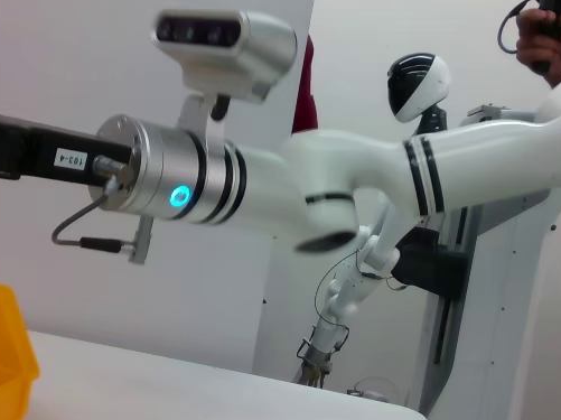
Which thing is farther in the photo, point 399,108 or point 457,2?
point 457,2

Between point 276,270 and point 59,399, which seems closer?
point 59,399

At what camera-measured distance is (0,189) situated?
0.856 metres

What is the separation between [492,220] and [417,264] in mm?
249

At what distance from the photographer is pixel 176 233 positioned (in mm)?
856

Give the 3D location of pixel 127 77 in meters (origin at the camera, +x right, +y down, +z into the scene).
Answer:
(-0.193, -0.167, 0.853)

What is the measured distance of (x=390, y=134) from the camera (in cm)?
252.3

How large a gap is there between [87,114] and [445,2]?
1.990m

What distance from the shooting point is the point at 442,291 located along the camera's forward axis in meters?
2.060

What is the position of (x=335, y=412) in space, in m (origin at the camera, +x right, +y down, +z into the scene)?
(0.058, 0.214, 0.728)

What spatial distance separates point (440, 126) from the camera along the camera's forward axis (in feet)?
6.797

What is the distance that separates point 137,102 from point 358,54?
5.853 feet

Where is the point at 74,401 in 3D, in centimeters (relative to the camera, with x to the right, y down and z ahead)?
(-19.3, 18.0, 63.5)

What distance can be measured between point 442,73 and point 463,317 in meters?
0.728

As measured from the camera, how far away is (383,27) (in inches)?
99.42

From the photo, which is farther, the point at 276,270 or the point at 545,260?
the point at 276,270

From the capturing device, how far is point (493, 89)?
2.594m

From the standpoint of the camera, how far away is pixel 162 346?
855mm

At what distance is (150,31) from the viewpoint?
849mm

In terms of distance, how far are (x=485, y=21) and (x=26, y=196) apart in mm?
2121

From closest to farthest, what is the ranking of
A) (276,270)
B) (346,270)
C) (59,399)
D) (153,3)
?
(59,399), (153,3), (346,270), (276,270)

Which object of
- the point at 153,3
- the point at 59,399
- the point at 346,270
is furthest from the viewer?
the point at 346,270

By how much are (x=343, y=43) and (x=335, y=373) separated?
1207 millimetres
